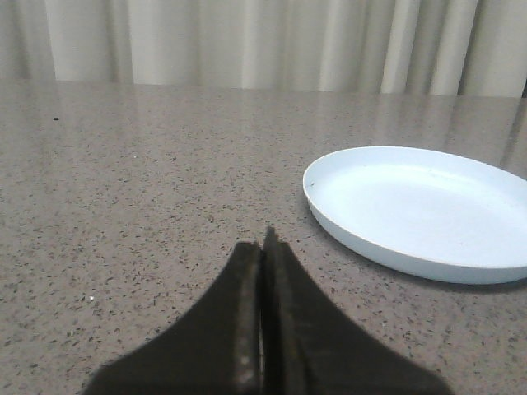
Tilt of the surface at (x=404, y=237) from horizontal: 1 deg
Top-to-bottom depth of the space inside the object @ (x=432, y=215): 1.9 cm
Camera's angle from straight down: 62 deg
